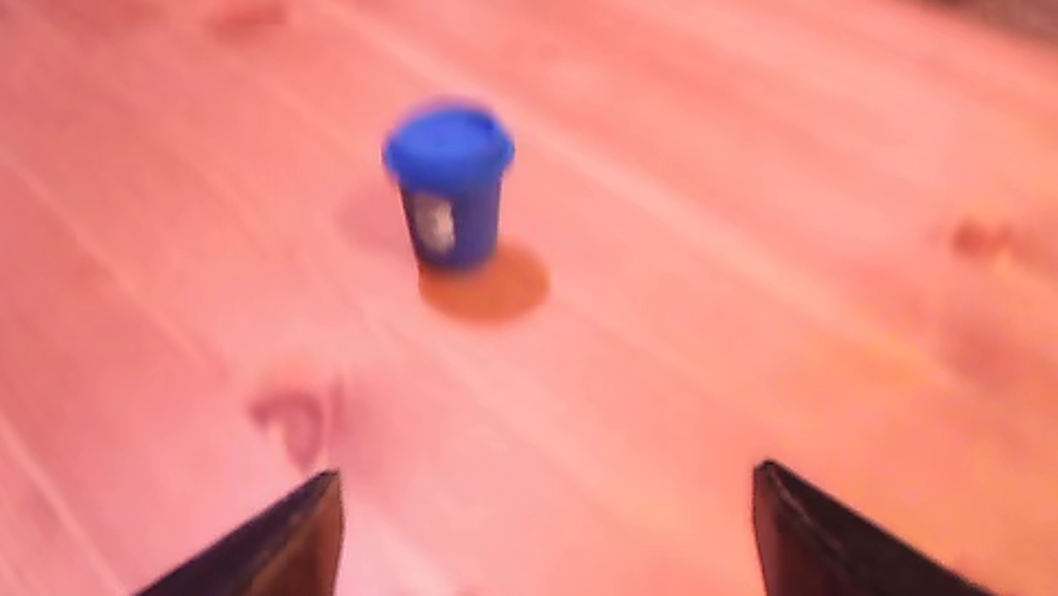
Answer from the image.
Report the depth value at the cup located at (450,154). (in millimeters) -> 263 mm
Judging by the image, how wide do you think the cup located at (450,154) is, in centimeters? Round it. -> 3 cm
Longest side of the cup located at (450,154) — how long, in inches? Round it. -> 2 in
